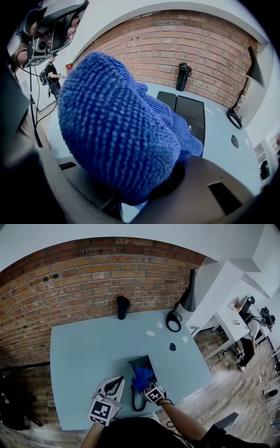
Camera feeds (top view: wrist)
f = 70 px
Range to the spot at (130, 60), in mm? Looking through the camera, the spot at (130, 60) is about 613 millimetres away.
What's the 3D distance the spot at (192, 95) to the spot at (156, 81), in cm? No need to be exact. The actual distance between the spot at (192, 95) and the spot at (156, 81) is close to 35 centimetres.
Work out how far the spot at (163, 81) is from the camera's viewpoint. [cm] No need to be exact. The range from the camera to the spot at (163, 81) is 57 centimetres.
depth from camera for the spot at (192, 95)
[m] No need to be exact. The camera is separated from the spot at (192, 95) by 0.43 metres.
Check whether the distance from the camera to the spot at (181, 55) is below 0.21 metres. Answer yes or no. No
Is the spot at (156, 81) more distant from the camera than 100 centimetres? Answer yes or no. No
